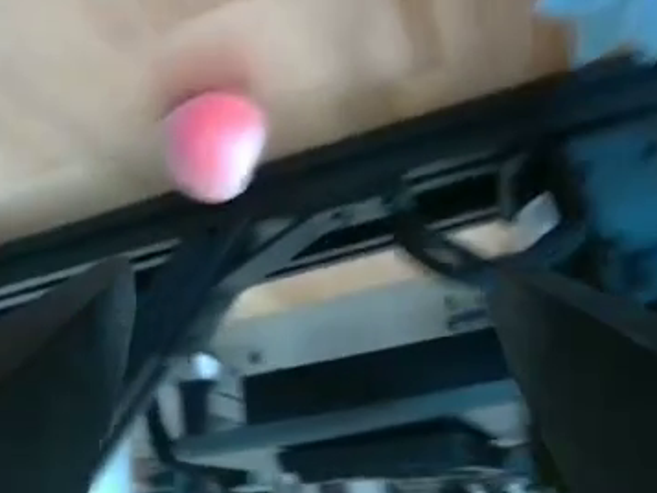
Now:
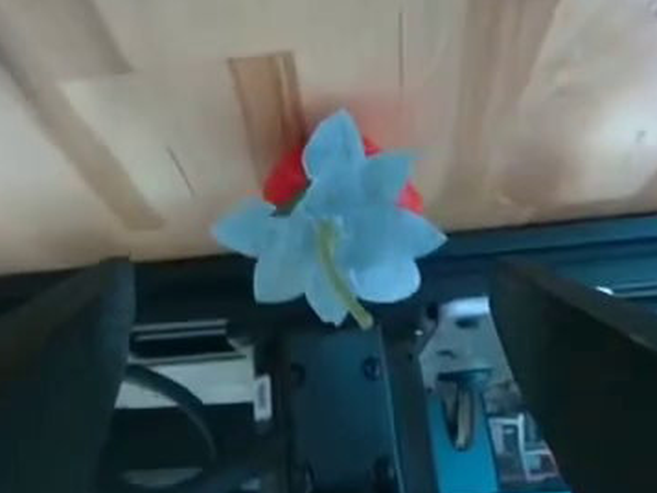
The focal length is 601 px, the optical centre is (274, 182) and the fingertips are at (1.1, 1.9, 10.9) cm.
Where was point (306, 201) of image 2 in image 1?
out of view
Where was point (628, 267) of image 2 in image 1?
out of view
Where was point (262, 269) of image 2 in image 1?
[586, 28]
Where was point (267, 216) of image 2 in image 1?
out of view
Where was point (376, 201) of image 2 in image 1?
out of view
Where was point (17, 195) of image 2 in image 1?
[337, 45]
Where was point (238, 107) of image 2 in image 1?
out of view
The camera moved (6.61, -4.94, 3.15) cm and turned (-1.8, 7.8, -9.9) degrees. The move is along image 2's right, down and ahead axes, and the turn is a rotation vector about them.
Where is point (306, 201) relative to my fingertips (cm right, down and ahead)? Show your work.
Same point in image 1: out of view, so can't triangulate
Depth by eye ≈ 11.8 cm
Right of the camera = (x - centre x) · depth / focal length = (306 - 274) · 11.8 / 601 = 0.6 cm
Down from the camera = (y - centre y) · depth / focal length = (201 - 182) · 11.8 / 601 = 0.4 cm
Offset = (right, down, depth) - fingertips = (0.6, 0.4, 11.8) - (1.1, 1.9, 10.9) = (-0.5, -1.5, 0.9) cm
Between the fingers? maybe
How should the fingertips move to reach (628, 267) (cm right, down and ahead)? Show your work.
Same point in image 1: out of view, so can't triangulate
Depth by eye ≈ 17.7 cm
Right of the camera = (x - centre x) · depth / focal length = (628 - 274) · 17.7 / 601 = 10.4 cm
Down from the camera = (y - centre y) · depth / focal length = (267 - 182) · 17.7 / 601 = 2.5 cm
Offset = (right, down, depth) - fingertips = (10.4, 2.5, 17.7) - (1.1, 1.9, 10.9) = (9.3, 0.6, 6.8) cm
Between the fingers? no
